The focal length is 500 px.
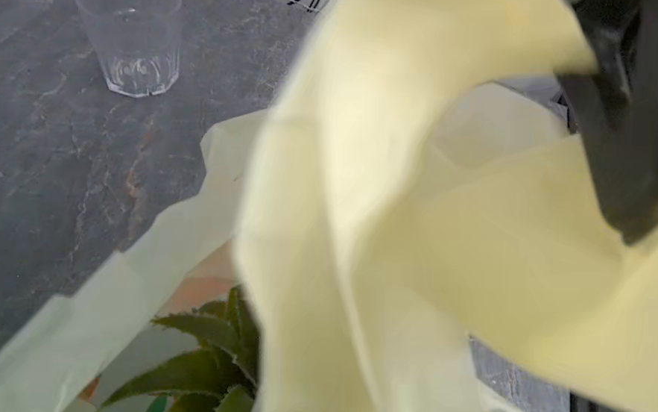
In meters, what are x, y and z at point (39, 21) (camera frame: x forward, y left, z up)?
(0.631, 0.298, 0.193)

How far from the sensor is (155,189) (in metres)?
0.510

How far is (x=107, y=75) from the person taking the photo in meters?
0.565

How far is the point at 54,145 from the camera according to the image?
1.734 feet

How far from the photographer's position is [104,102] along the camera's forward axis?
0.567 m

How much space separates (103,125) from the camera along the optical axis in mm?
549

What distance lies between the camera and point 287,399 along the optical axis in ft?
0.269

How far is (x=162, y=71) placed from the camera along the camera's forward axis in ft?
1.874

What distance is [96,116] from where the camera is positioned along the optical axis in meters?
0.555

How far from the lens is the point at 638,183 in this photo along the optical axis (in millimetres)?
64
